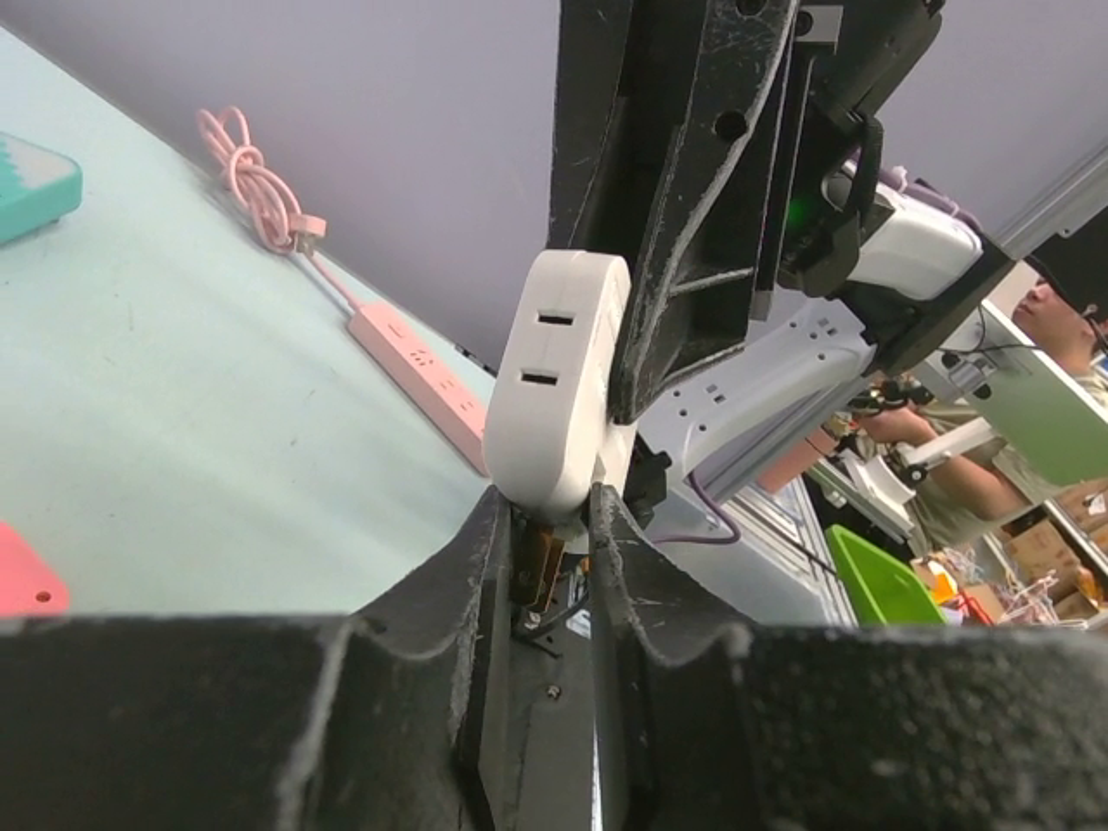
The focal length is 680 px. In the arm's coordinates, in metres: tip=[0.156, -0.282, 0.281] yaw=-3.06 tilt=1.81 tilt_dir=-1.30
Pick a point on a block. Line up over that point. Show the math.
Block: pixel (554, 373)
Going straight down, the gripper lands: below the image
Error right in the image ≈ -0.019 m
Error up in the image ≈ -0.001 m
Image right, in the arm's axes = (cos(yaw), sin(yaw)) = (cos(-3.06), sin(-3.06)) = (-0.997, -0.082)
Image up, in the arm's axes = (-sin(yaw), cos(yaw)) = (0.082, -0.997)
Move = error right × image right + error up × image up = -0.019 × (-0.997, -0.082) + (-0.001) × (0.082, -0.997) = (0.019, 0.003) m
Target = tip + move = (0.156, -0.282) + (0.019, 0.003) = (0.175, -0.279) m
Length of the move = √(0.019² + 0.003²) = 0.019 m
Lined up before the move (within 0.02 m)? 0.019 < 0.02, so yes
